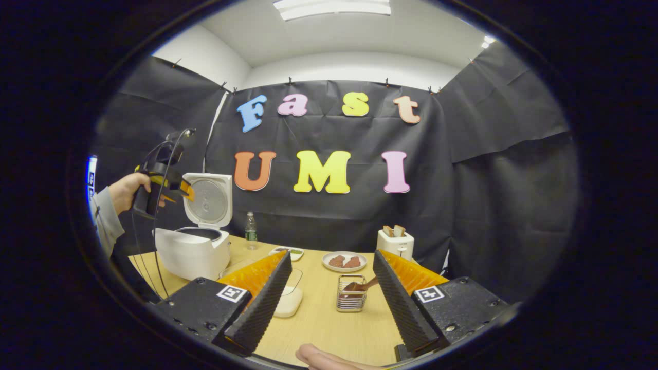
How far away does the surface at x=319, y=246 sit from the point where this was shot? Use centimetres. Tell me briefly.

The camera is 97.9 cm from the surface at x=319, y=246.

what depth is the surface at x=339, y=246 at
Use centimetres. Tell me briefly.

It's about 97.0 cm away.

Camera distance of the surface at x=330, y=206? Use centimetres. Tell me briefly.

100.8 cm, roughly.

Find the depth of the surface at x=348, y=142. Use centimetres. Tell me briefly.

Around 106.4 cm.

What distance is the surface at x=369, y=242 from the camera at? Use centimetres. Tell me briefly.

Roughly 95.4 cm from the viewpoint.

what's the real distance the surface at x=339, y=246 to the surface at x=348, y=142
Use centimetres. Tell me briefly.

Best guess: 77.3 cm.

quick q: the surface at x=297, y=205 under 81 cm from the cam? True or false?

False

